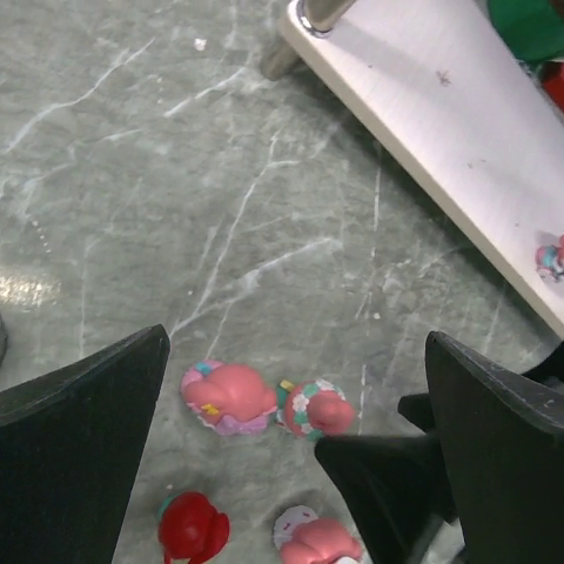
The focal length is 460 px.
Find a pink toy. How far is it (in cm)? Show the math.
Position in the image: (232, 400)
Edge pixels: (203, 422), (255, 370)
Size in pixels = √((255 - 203)² + (422 - 370)²) = 74 px
True size ≈ 4.3 cm
Distance = focal length · true size / size in pixels = 460 · 4.3 / 74 = 26.7 cm
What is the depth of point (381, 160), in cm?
43.0
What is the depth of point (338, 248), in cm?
39.0
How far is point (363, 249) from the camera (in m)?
0.404
